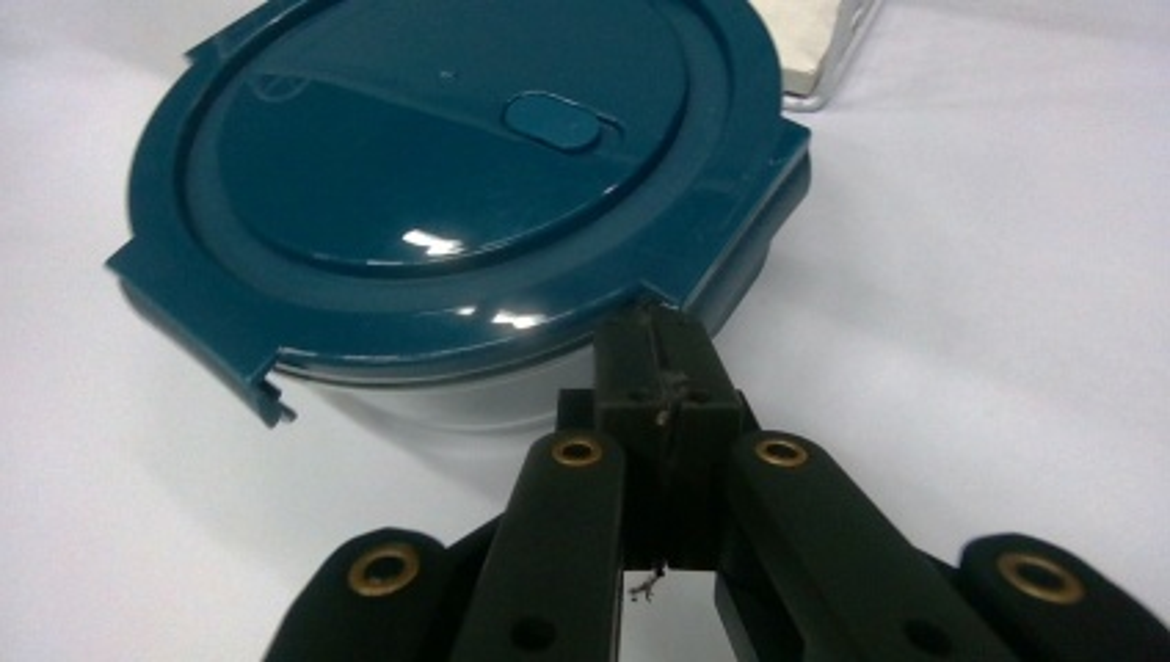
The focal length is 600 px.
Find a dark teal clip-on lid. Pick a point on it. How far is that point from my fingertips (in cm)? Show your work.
Where the fingertips would meet: pixel (631, 365), depth ≈ 11.2 cm
Dark teal clip-on lid: pixel (445, 172), depth ≈ 13.0 cm
Ahead = object depth − fingertip depth = 13.0 − 11.2 = 1.8 cm
Right of the fingertips ≈ -3.9 cm
Down from the fingertips ≈ -4.1 cm
Distance = √(ahead² + right² + down²) = √(1.8² + (-3.9)² + (-4.1)²) = 5.9 cm
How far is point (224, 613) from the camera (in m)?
0.145
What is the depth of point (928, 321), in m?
0.169
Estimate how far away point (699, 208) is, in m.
0.110
